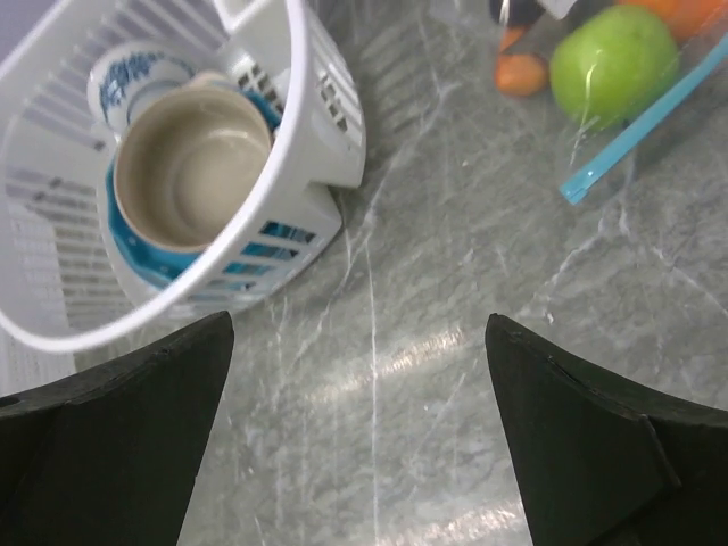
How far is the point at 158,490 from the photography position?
10.2cm

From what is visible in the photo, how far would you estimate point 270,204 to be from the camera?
0.991 ft

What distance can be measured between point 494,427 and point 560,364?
288mm

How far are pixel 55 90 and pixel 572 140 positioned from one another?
0.524 m

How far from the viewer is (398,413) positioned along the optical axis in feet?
1.296

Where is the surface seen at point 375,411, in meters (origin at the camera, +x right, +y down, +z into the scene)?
(0.003, 0.127, 0.404)

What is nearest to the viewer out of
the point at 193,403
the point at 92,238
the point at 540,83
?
the point at 193,403

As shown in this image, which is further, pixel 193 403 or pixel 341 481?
pixel 341 481

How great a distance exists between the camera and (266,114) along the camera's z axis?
0.379 meters

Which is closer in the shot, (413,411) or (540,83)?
(540,83)

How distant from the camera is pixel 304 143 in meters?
0.307

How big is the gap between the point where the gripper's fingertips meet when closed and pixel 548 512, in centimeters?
7.6

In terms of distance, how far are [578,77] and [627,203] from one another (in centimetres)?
10.7

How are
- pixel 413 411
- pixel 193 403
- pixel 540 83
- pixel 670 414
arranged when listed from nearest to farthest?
pixel 670 414 → pixel 193 403 → pixel 540 83 → pixel 413 411

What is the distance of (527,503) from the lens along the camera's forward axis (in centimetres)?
11.4

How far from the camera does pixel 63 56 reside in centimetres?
44.8

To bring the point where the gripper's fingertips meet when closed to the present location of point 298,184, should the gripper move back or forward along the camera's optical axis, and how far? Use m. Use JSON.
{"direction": "forward", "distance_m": 0.182}

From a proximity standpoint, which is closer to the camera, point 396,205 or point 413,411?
point 413,411

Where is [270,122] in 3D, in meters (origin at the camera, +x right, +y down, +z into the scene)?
(-0.086, -0.124, 0.371)

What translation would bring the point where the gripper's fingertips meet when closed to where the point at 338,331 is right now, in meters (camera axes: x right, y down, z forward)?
(-0.028, 0.040, 0.282)

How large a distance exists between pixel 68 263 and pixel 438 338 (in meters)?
0.409

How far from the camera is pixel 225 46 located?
0.495 metres

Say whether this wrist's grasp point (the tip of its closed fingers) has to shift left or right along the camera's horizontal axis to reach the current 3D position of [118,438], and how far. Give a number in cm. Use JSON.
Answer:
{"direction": "left", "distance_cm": 4.4}

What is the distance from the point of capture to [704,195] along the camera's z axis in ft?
1.056

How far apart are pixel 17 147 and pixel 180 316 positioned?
0.273 m

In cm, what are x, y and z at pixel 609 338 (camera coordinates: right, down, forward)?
(17.9, 5.1, 33.6)

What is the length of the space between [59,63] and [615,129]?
0.523 meters
